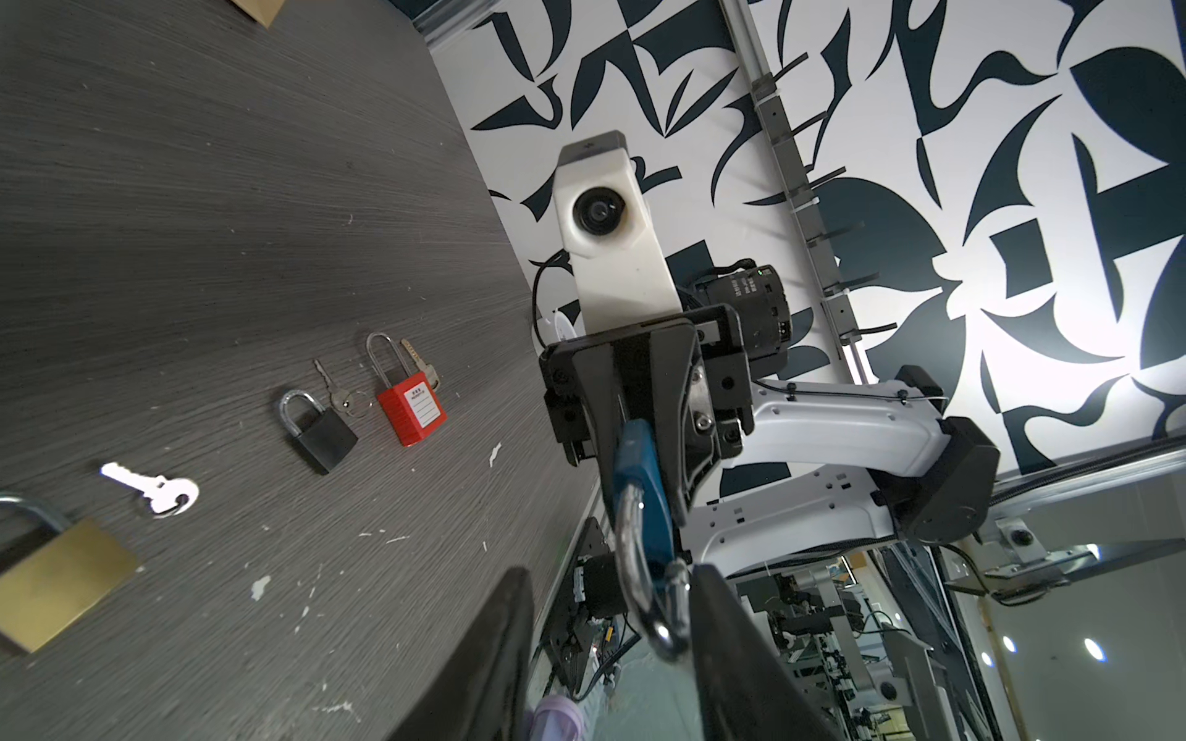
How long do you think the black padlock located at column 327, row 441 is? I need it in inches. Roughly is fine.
2

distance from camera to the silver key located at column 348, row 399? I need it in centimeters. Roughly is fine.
30

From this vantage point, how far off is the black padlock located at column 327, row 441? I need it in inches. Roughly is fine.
10

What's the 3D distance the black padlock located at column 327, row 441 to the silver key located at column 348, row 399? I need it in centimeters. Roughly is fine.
4

